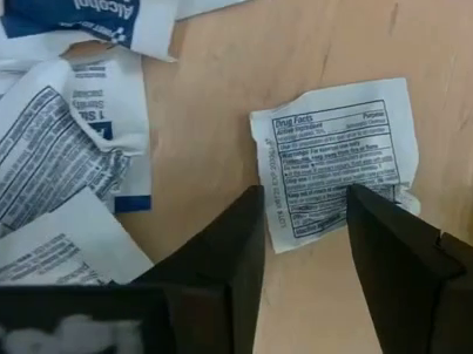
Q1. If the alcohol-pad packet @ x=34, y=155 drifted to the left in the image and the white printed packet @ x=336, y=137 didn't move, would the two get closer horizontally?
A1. No

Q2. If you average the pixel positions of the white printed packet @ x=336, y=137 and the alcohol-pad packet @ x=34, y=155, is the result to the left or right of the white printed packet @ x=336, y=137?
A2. Left

